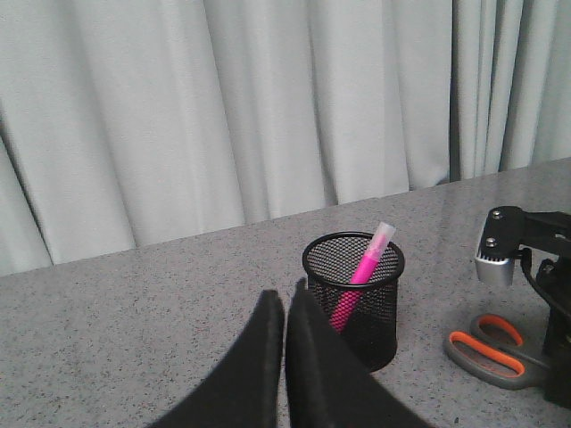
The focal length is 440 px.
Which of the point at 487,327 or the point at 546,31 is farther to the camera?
the point at 546,31

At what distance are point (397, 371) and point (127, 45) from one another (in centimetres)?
47.7

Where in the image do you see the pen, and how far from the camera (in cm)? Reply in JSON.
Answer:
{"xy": [366, 262], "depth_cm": 39.9}

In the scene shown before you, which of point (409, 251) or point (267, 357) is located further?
point (409, 251)

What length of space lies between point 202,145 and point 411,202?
0.343 meters

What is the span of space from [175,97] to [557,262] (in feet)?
1.475

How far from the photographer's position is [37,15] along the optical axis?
1.557 ft

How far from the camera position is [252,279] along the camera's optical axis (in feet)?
1.760

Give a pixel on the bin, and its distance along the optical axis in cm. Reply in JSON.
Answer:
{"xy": [375, 331], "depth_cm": 37.6}

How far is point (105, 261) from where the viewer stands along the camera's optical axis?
59.3cm

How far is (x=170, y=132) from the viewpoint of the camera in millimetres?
589

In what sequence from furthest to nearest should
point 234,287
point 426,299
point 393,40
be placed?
1. point 393,40
2. point 234,287
3. point 426,299

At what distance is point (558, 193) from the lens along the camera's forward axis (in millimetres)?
699

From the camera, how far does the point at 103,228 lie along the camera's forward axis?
596 mm

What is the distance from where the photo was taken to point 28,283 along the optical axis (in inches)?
21.90

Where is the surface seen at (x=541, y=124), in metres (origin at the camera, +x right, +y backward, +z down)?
(0.461, -0.804, -0.130)

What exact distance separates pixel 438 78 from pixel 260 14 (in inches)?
12.70

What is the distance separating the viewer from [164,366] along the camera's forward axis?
418mm

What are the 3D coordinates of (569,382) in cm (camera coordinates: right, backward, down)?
(21.8, -34.0, 14.3)
